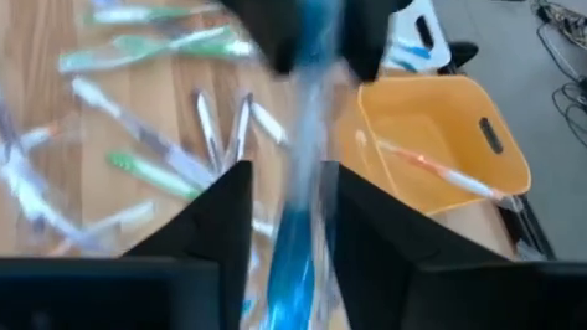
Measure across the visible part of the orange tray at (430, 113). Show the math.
True size ≈ 15.7 cm
Opposite edges: (414, 78), (445, 209)
Size in the image = √((445 − 414)² + (209 − 78)²) = 135 px
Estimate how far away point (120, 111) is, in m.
0.37
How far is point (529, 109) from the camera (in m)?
2.28
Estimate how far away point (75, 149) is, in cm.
34.2
